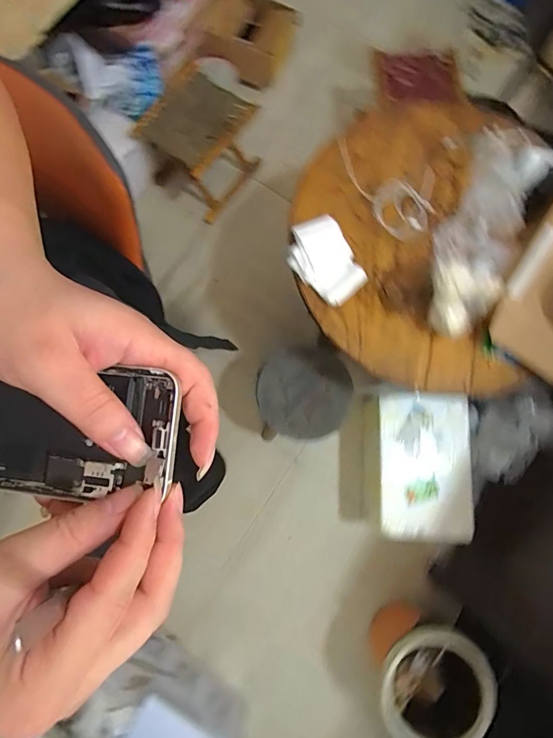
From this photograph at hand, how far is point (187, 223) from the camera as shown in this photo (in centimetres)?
149.8

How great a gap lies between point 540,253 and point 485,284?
197 mm

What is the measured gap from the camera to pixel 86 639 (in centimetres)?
15.4

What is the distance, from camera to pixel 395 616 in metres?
1.22

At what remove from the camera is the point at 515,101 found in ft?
5.35

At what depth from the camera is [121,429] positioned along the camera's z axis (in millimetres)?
190

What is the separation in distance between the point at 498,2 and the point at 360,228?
1580 millimetres

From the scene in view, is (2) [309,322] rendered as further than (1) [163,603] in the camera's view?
Yes

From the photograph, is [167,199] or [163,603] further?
[167,199]

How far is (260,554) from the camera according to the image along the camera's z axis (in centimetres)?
136.9

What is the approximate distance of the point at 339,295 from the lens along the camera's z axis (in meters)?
0.88

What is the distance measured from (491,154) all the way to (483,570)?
45.03 inches

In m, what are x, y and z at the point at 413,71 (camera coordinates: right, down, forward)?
(0.470, -1.019, 1.338)

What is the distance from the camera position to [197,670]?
1150 millimetres

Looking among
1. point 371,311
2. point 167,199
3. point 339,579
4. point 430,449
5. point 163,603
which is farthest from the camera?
point 167,199

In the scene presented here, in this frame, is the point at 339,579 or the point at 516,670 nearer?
the point at 516,670

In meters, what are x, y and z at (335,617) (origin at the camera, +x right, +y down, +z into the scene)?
(0.191, 0.808, 1.271)

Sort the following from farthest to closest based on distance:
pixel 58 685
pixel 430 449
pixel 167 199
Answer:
pixel 167 199, pixel 430 449, pixel 58 685

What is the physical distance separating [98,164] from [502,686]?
56.99 inches

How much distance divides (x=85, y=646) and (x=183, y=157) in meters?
1.37

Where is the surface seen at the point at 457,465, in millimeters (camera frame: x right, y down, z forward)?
(536, 285, 1157)

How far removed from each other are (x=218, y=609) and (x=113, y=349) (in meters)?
1.40

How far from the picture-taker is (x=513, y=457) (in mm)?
1126
